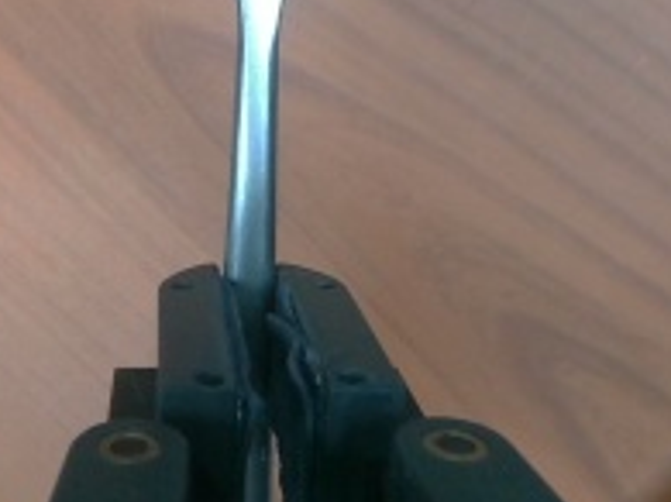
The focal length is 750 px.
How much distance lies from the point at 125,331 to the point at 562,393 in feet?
0.309

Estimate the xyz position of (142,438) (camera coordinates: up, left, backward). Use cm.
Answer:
(-1.8, 1.8, -6.8)

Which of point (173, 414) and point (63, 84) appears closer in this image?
point (173, 414)

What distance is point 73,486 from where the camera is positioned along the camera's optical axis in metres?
0.061

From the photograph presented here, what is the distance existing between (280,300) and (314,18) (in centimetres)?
8.7

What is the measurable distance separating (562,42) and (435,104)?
0.088 feet

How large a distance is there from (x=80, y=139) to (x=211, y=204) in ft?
0.111

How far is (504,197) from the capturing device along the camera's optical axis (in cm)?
16.5

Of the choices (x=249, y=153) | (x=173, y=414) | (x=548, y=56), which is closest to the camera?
(x=173, y=414)

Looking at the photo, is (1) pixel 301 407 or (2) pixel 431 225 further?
(2) pixel 431 225

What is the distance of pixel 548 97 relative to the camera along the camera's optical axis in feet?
0.539

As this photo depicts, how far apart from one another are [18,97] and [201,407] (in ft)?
0.395

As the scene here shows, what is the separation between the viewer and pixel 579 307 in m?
0.166

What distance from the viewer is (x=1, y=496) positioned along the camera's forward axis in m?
0.166

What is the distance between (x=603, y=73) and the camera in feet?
0.539

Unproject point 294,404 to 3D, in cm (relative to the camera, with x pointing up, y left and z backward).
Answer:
(-1.7, 0.5, -8.3)

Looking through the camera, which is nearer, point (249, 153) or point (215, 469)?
point (215, 469)

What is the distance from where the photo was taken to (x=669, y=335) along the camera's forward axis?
0.544ft

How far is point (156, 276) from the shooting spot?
6.53 inches

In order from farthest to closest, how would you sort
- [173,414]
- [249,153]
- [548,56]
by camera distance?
[548,56]
[249,153]
[173,414]

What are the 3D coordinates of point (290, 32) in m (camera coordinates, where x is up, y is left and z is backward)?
(0.047, 0.010, -0.164)

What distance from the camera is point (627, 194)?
0.165 meters

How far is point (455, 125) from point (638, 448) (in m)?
0.076
